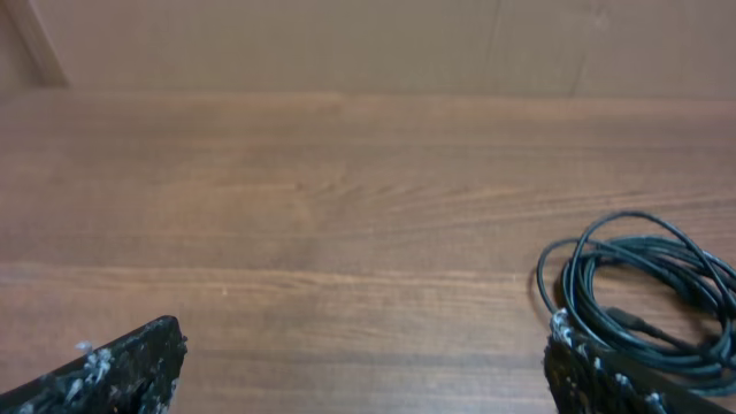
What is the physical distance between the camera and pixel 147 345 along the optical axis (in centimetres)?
8.1

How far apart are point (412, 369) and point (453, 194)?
0.647ft

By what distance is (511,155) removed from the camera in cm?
45.1

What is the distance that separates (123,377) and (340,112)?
49.7 cm

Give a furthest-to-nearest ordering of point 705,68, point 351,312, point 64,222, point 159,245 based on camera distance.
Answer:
point 705,68
point 64,222
point 159,245
point 351,312

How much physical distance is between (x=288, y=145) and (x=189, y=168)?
4.59 inches

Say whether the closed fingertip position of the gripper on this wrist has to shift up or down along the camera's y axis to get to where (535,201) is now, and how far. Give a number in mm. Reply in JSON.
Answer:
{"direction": "up", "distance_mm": 40}

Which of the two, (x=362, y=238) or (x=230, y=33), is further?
(x=230, y=33)

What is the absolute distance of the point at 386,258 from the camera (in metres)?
0.32

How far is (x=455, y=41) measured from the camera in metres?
0.55

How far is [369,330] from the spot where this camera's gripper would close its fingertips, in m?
0.18

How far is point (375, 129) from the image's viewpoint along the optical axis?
499mm

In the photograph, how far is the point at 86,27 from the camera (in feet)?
1.78

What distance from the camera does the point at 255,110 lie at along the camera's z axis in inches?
21.30

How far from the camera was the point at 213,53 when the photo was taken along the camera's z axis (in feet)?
1.85

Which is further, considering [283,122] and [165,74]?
[165,74]

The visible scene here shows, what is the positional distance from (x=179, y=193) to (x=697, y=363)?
445 mm

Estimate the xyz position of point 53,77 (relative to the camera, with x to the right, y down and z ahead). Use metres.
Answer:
(-0.506, -0.209, 0.591)

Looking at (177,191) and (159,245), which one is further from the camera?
(177,191)

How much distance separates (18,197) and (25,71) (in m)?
0.34

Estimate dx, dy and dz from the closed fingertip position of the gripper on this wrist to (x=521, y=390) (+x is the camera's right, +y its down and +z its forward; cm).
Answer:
(9.7, 8.1, 13.8)

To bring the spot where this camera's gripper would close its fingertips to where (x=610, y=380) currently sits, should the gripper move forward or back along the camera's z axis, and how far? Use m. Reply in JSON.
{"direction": "back", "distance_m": 0.024}

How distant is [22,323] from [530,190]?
1.487 feet

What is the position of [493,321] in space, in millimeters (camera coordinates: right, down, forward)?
(91, 83, 272)

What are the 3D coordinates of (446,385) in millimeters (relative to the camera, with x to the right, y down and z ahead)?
(49, 113, 235)

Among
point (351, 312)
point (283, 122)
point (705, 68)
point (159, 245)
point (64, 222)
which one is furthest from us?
point (705, 68)

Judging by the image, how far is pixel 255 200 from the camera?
1.243 ft
